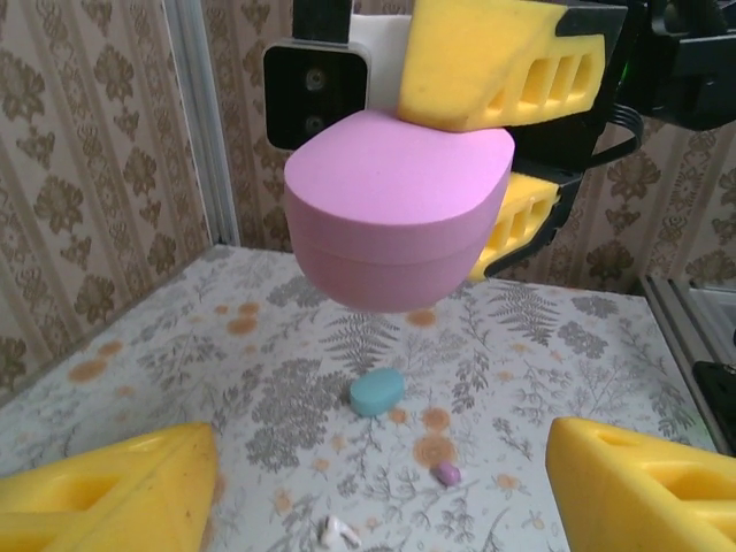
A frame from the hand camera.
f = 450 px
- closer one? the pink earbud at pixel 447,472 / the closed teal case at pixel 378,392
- The pink earbud
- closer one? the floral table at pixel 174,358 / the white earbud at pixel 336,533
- The white earbud
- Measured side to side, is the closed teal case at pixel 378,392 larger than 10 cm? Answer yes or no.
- No
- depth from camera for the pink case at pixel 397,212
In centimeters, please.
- About 7.3 cm
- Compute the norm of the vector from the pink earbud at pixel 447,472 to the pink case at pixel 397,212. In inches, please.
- About 14.3 in
